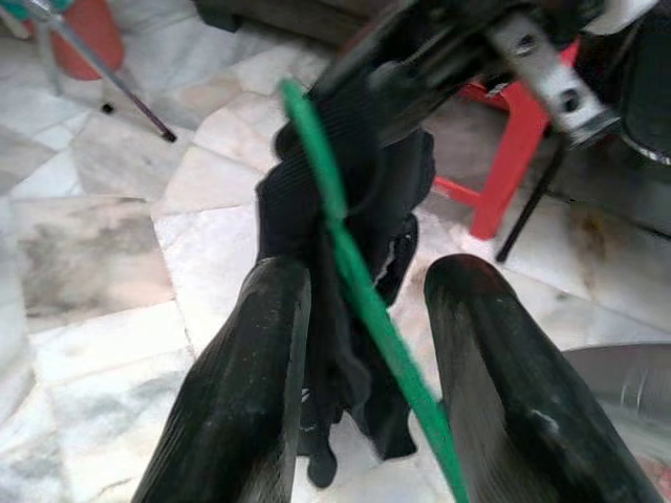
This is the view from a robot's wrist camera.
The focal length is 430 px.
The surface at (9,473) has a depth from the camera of seventy-six centimetres.
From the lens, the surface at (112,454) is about seventy-seven centimetres away.
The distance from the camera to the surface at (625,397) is thirty-three centimetres.
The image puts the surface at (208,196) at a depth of one hundred three centimetres.
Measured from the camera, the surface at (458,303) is eight centimetres away.
